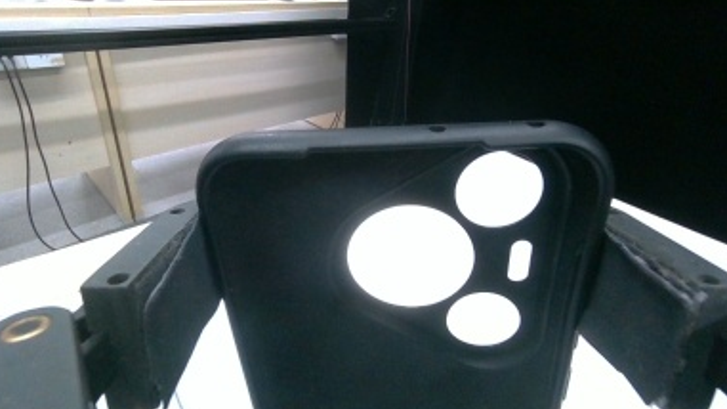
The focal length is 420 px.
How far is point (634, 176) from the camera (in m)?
1.24
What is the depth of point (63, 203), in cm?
141.8
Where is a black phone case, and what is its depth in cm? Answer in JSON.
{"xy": [352, 358], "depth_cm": 9.4}
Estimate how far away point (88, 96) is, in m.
1.25
